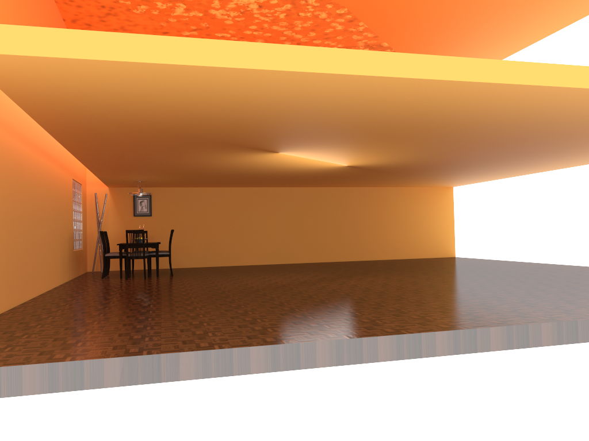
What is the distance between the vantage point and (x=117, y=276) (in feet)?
29.3

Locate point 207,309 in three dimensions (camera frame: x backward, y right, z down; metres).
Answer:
(-4.72, -0.81, 0.82)

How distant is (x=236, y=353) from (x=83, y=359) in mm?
866

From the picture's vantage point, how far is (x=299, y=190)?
37.8 ft

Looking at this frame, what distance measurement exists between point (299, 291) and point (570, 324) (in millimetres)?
2990

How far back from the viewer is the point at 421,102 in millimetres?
4104

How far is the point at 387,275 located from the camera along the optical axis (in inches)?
305

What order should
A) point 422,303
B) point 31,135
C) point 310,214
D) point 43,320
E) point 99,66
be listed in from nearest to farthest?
1. point 99,66
2. point 43,320
3. point 422,303
4. point 31,135
5. point 310,214

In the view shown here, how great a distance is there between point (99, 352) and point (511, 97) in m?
3.51

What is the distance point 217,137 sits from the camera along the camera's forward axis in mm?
5373

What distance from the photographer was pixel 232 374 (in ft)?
10.1

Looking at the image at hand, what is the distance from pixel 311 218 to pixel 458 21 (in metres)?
5.04

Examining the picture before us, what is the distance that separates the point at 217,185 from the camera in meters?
10.7

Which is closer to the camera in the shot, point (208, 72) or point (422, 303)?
point (208, 72)

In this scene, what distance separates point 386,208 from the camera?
39.5 ft

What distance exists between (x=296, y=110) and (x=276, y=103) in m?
0.31

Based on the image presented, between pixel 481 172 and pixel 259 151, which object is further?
pixel 481 172

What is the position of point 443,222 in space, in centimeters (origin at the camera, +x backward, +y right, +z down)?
(-1241, 363, 5)

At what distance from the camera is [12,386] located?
2777 millimetres

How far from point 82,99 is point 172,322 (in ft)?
6.01

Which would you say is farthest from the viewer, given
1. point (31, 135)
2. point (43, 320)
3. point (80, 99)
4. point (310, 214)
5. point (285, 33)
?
point (310, 214)

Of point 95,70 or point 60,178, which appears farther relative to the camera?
point 60,178

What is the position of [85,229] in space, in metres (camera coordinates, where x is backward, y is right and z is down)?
(-10.22, -4.18, 0.19)
